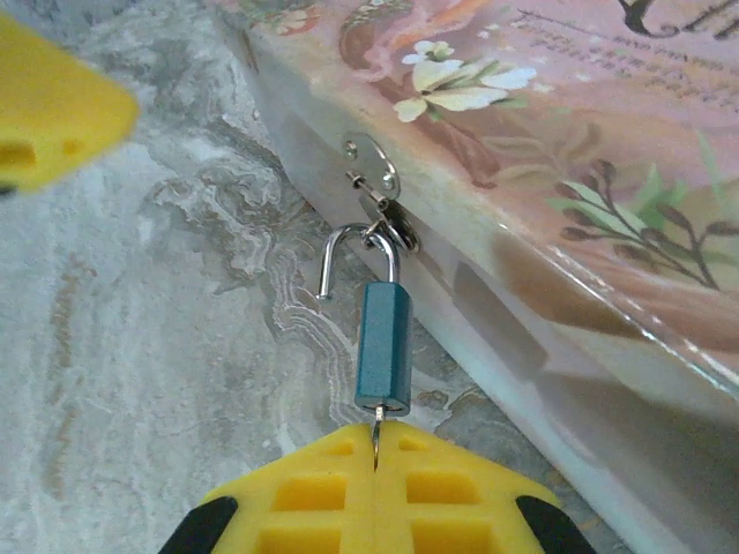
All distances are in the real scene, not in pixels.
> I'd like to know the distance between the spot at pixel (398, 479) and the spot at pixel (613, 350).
3.9 cm
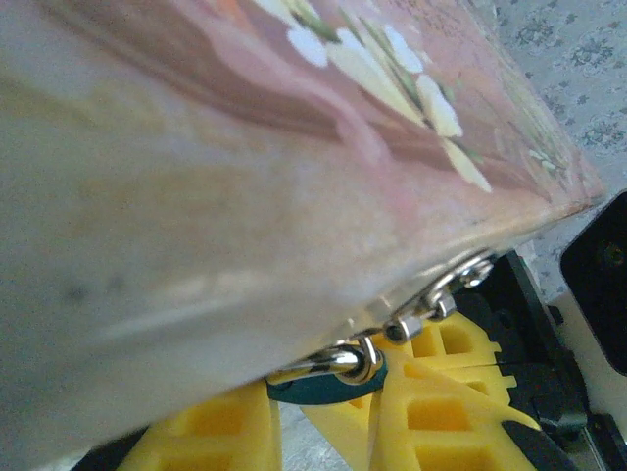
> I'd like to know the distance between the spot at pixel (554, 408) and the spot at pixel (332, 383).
10.1 cm
